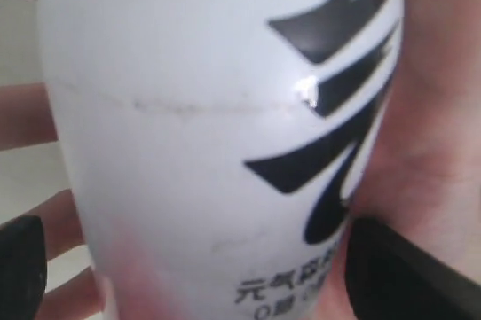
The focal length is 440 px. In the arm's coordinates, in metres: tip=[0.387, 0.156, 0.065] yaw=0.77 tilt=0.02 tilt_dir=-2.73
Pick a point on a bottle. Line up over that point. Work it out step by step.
Bottle: pixel (215, 136)
Spot straight below the gripper: (201, 249)
Error right in the picture ≈ 0.001 m
Error up in the picture ≈ 0.048 m
Picture right, in the arm's axes = (cos(yaw), sin(yaw)) = (cos(0.77), sin(0.77)) = (0.718, 0.696)
Picture up, in the arm's axes = (-sin(yaw), cos(yaw)) = (-0.696, 0.718)
Move = error right × picture right + error up × picture up = 0.001 × (0.718, 0.696) + 0.048 × (-0.696, 0.718) = (-0.033, 0.035) m
New position = tip + move = (0.387, 0.156) + (-0.033, 0.035) = (0.354, 0.191) m
Length of the move = √((-0.033)² + 0.035²) = 0.048 m
Already lined up (within 0.02 m)? 0.048 ≥ 0.02, so no
